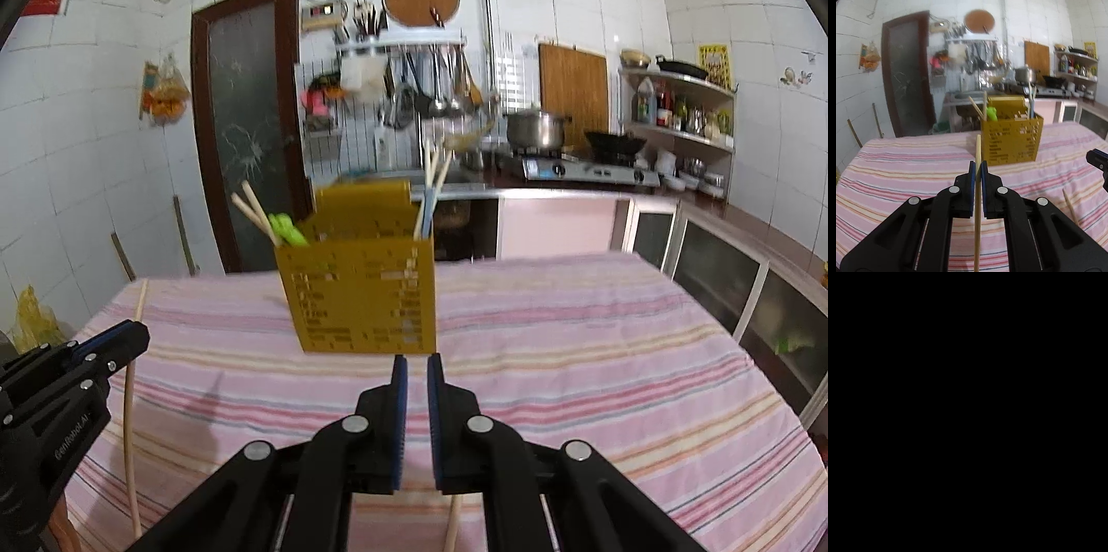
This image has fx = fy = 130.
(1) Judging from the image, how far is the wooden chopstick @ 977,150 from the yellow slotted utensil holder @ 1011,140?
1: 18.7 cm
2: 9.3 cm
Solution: 1: 18.7 cm
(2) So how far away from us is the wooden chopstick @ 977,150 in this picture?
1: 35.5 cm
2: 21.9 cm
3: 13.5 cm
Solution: 3: 13.5 cm
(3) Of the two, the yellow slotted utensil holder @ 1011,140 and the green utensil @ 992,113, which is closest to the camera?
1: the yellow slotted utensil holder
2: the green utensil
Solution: 2: the green utensil
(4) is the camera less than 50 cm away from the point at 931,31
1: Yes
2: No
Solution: 2: No
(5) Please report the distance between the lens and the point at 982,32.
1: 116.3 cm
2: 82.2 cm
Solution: 1: 116.3 cm
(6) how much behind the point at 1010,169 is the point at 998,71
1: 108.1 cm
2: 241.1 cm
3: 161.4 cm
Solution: 1: 108.1 cm
